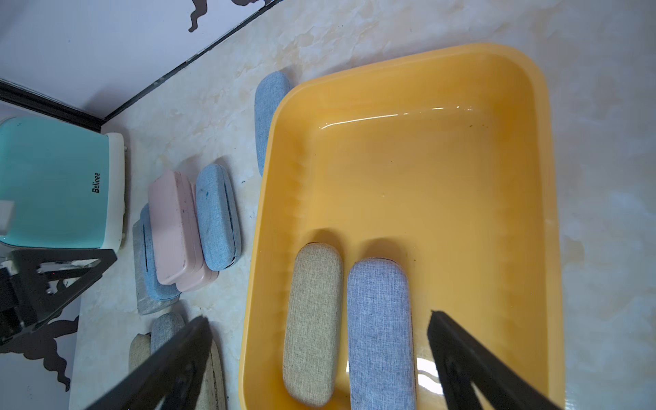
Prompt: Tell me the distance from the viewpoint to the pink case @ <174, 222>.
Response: Roughly 35.2 centimeters from the viewpoint.

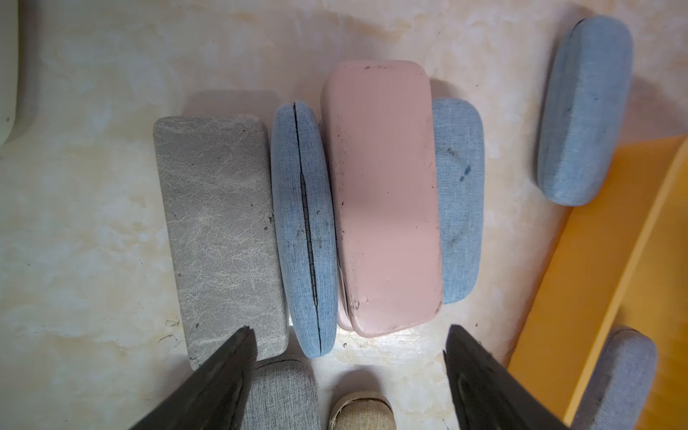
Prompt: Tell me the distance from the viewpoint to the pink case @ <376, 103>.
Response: Roughly 13.9 centimeters from the viewpoint.

